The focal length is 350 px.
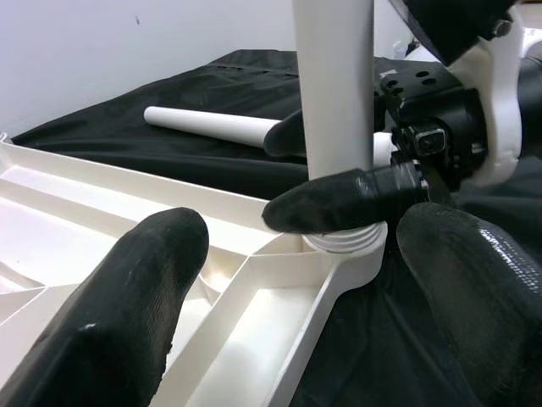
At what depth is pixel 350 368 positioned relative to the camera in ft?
0.60

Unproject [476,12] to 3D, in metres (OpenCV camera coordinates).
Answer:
(0.070, -0.066, 0.116)

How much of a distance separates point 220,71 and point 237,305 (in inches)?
22.54

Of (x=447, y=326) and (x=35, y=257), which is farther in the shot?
(x=35, y=257)

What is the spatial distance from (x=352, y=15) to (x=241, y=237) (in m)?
0.15

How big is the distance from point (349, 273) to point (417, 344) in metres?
0.05

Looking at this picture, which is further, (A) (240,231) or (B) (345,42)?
(A) (240,231)

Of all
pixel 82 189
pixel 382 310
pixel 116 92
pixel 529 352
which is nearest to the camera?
pixel 529 352

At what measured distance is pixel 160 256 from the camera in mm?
70

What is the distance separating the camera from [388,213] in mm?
144

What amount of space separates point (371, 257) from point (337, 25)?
0.415 ft

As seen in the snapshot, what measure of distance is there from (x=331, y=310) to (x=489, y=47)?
0.512ft

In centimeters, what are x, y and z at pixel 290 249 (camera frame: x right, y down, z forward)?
(1.0, 2.9, 21.9)

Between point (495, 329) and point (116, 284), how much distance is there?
0.228 feet

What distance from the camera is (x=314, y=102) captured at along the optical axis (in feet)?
0.55

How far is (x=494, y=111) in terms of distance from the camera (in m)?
0.14

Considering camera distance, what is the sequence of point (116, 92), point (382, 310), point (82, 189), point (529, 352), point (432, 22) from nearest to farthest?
point (529, 352), point (432, 22), point (382, 310), point (82, 189), point (116, 92)

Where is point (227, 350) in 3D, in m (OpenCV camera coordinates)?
(-0.026, 0.082, 0.189)

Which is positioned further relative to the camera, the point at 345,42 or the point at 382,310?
the point at 382,310

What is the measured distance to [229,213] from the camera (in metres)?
0.25

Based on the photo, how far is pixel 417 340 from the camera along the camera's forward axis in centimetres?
18.9

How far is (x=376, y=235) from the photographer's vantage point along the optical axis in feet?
0.65

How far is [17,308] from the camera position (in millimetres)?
165
